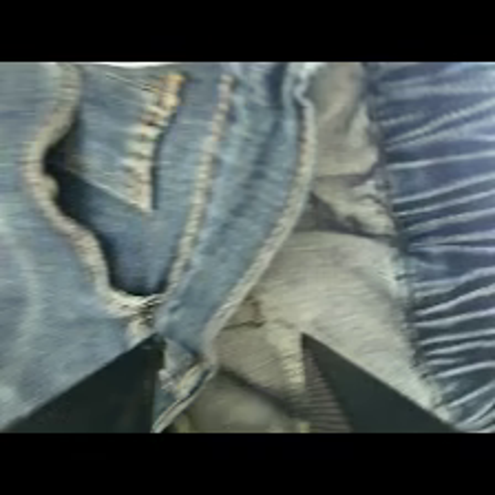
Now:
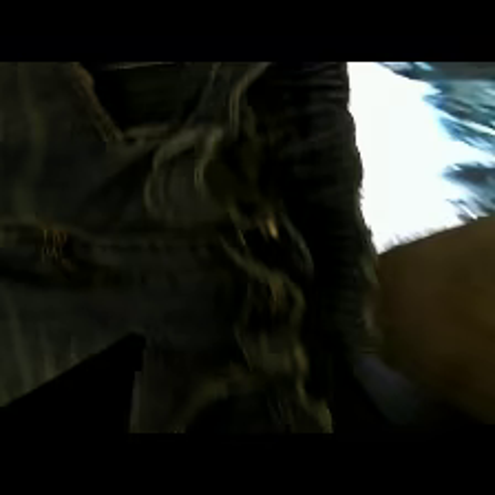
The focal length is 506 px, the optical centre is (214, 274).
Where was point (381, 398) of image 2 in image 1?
on the gripper
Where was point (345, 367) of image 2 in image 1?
on the gripper
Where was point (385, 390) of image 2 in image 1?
on the gripper
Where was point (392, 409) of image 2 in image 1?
on the gripper
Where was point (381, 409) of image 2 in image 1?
on the gripper
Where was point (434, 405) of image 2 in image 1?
on the gripper
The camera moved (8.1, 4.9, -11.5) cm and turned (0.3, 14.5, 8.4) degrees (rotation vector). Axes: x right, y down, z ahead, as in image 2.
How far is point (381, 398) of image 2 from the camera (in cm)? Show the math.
Same point in image 1: it moves with the camera, so can't triangulate
Depth ≈ 14.0 cm
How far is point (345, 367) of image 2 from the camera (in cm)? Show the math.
Same point in image 1: it moves with the camera, so can't triangulate
Depth ≈ 16.5 cm
